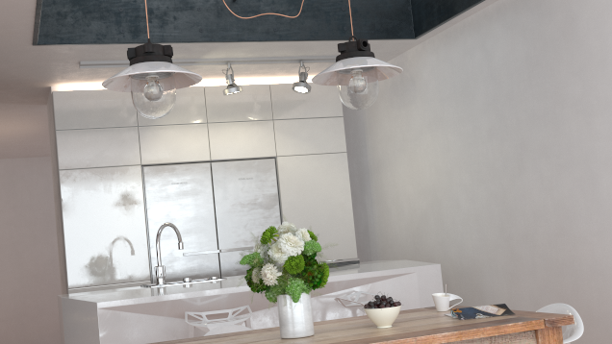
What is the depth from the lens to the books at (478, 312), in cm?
344.1
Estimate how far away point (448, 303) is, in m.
3.69
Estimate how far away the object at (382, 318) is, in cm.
331.4
